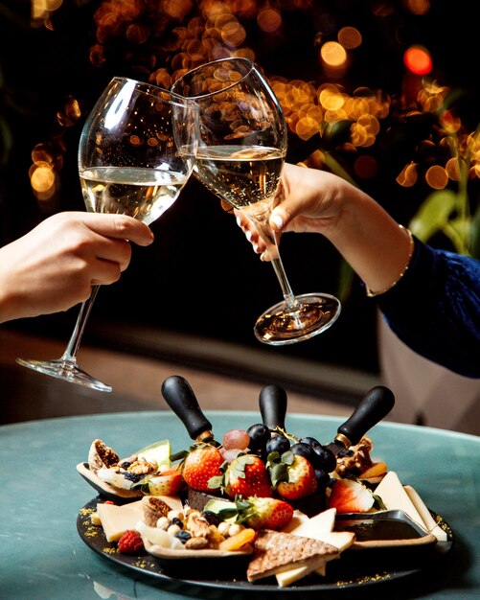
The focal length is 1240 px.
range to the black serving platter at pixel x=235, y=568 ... 34.8 inches.
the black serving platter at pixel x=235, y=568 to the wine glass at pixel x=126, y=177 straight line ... 11.9 inches.
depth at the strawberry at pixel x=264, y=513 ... 35.8 inches.
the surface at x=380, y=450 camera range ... 49.4 inches.
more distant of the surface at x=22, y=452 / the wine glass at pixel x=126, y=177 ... The surface at x=22, y=452.
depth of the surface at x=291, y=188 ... 50.6 inches.
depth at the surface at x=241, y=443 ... 39.2 inches.
